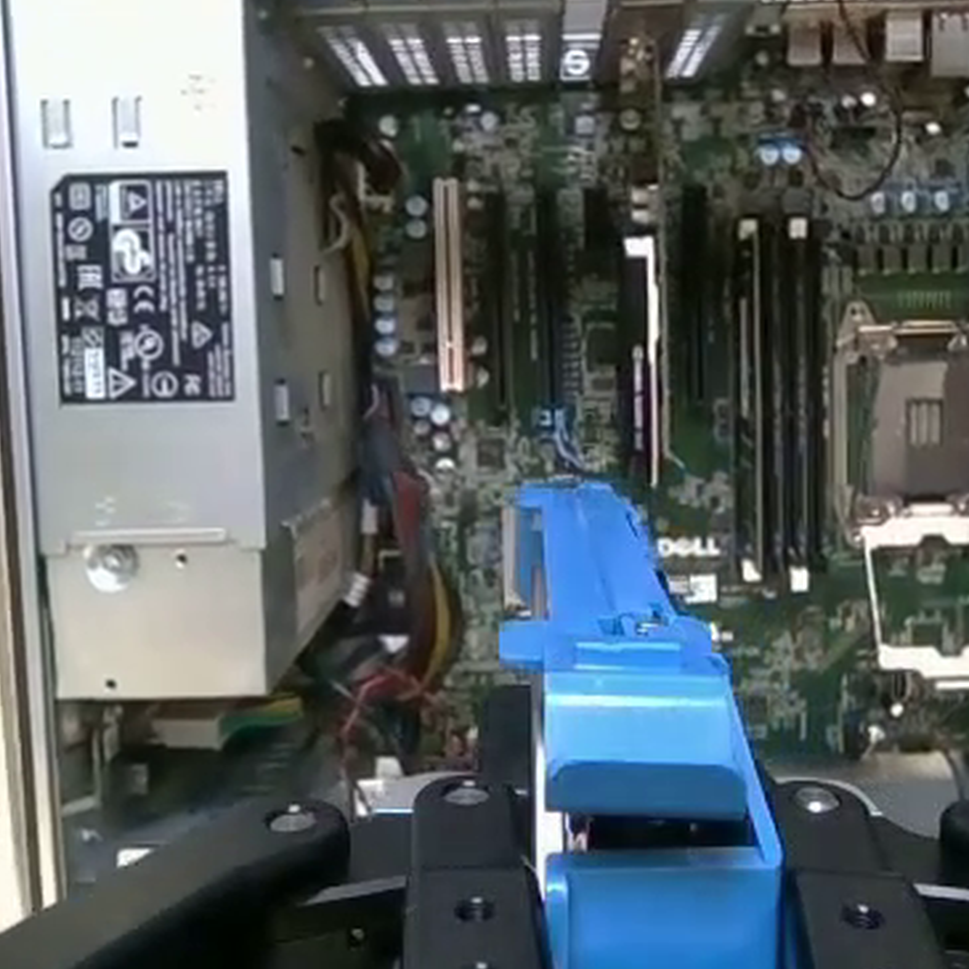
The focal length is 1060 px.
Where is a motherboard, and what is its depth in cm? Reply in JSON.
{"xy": [813, 298], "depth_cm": 43.5}
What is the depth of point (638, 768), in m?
0.105
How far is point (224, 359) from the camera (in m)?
0.298
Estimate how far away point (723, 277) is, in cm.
43.9
